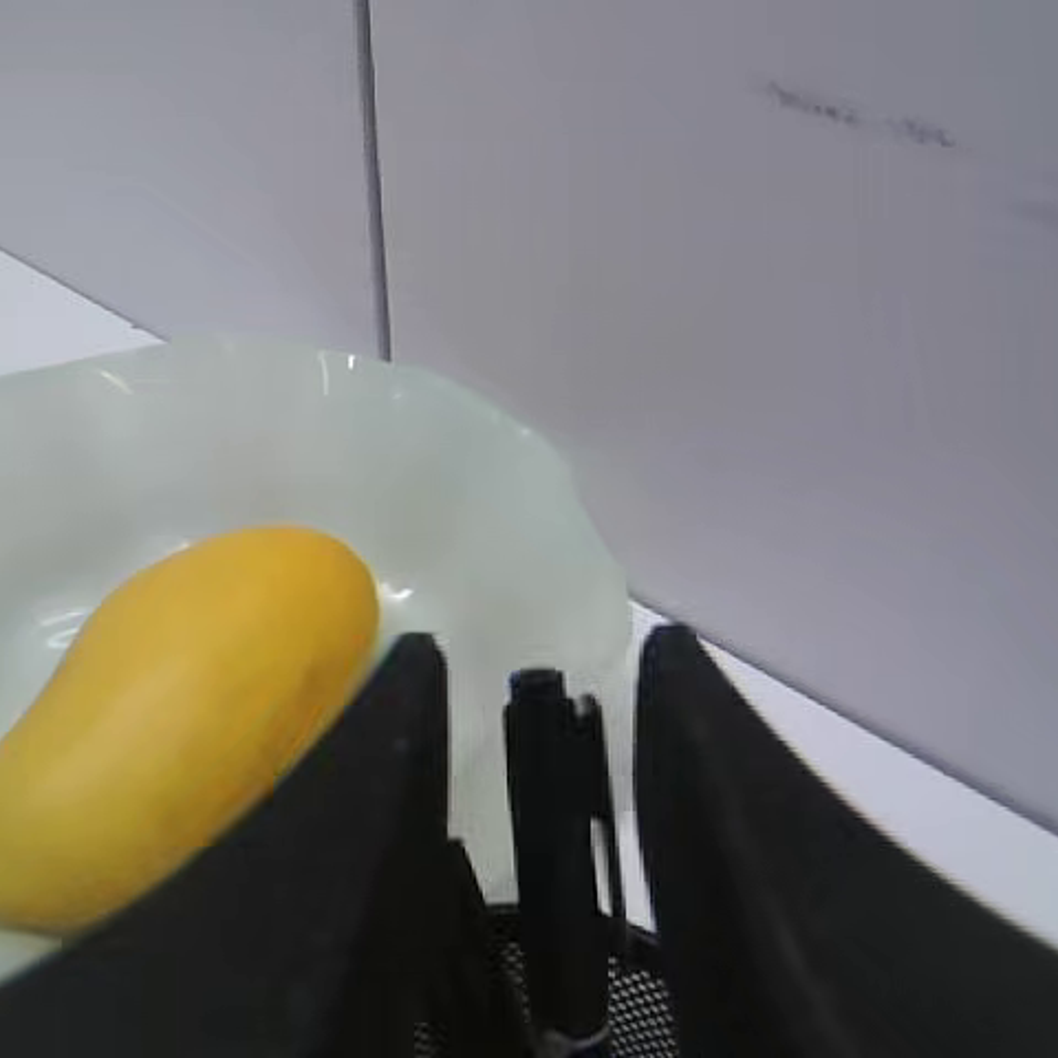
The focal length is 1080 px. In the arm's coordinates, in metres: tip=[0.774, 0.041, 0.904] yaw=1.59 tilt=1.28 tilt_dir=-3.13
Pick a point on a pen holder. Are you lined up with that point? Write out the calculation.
Pen holder: at (635, 1003)
Spot straight below the gripper: (549, 714)
Offset right in the image ≈ 0.020 m
Offset up in the image ≈ 0.020 m, after correcting for the viewing angle (in raw pixels, the point is below the landing spot)
Image right, in the arm's axes = (cos(yaw), sin(yaw)) = (cos(1.59), sin(1.59)) = (-0.019, 1.000)
Image up, in the arm's axes = (-sin(yaw), cos(yaw)) = (-1.000, -0.019)
Move = offset right × image right + offset up × image up = 0.020 × (-0.019, 1.000) + 0.020 × (-1.000, -0.019) = (-0.020, 0.020) m
Goal = tip + move = (0.774, 0.041) + (-0.020, 0.020) = (0.754, 0.061) m
Distance to move = √((-0.020)² + 0.020²) = 0.028 m
Lined up (within 0.02 m)? 0.028 ≥ 0.02, so no
